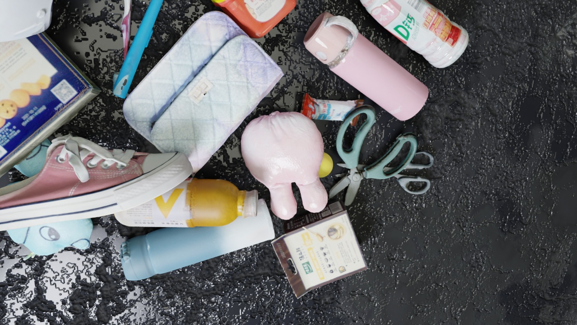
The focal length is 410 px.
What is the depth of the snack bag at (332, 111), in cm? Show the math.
Opposite edges: (301, 108), (358, 117)
Real size across the view ≈ 8.9 cm
Apparent size = sqrt((358 - 301)^2 + (117 - 108)^2) = 58 px
Depth = focal length * real size / apparent size = 410 * 8.9 / 58 = 62.9 cm
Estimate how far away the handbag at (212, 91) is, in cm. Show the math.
Opposite edges: (250, 37), (153, 145)
Real size across the view ≈ 19.3 cm
Apparent size = sqrt((250 - 153)^2 + (145 - 37)^2) = 145 px
Depth = focal length * real size / apparent size = 410 * 19.3 / 145 = 54.6 cm
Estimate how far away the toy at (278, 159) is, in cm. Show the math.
Opposite edges: (284, 111), (284, 219)
Real size across the view ≈ 15.9 cm
Apparent size = 219 - 111 = 108 px
Depth = focal length * real size / apparent size = 410 * 15.9 / 108 = 60.4 cm
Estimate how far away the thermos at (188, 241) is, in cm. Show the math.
Opposite edges: (121, 263), (271, 218)
Real size across the view ≈ 23.0 cm
Apparent size = sqrt((271 - 121)^2 + (263 - 218)^2) = 157 px
Depth = focal length * real size / apparent size = 410 * 23.0 / 157 = 60.1 cm
